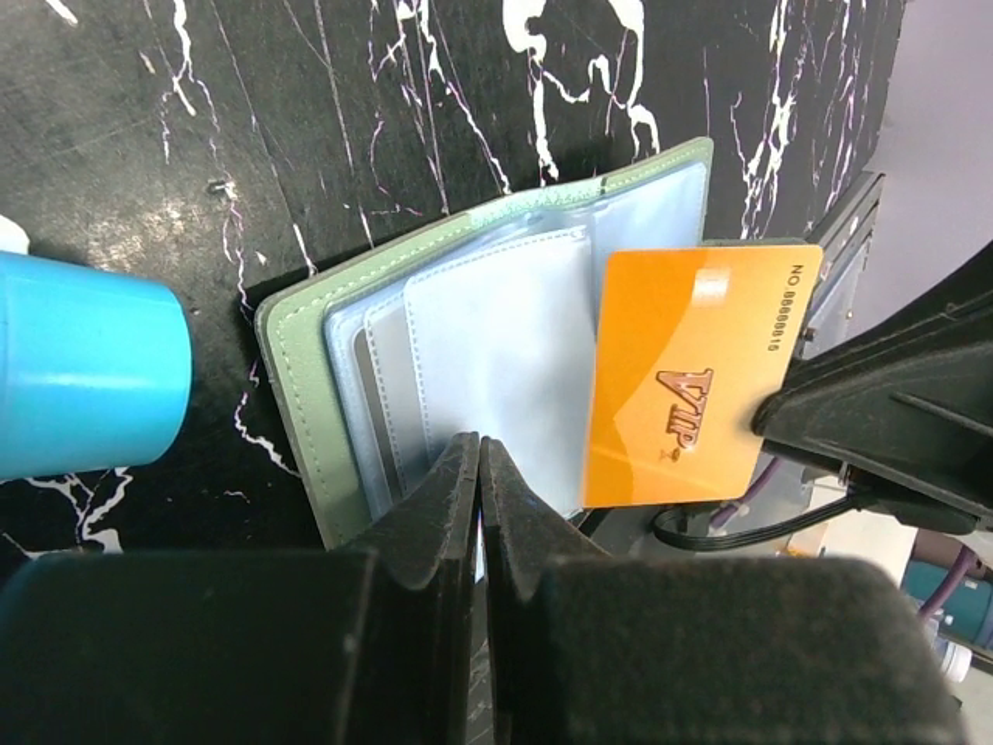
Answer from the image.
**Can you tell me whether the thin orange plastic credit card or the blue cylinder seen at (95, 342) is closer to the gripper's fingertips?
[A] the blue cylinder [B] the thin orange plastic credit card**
[B] the thin orange plastic credit card

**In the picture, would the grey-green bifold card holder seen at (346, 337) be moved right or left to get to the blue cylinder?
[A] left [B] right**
[A] left

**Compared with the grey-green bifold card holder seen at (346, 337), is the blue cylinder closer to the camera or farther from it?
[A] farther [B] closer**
[B] closer

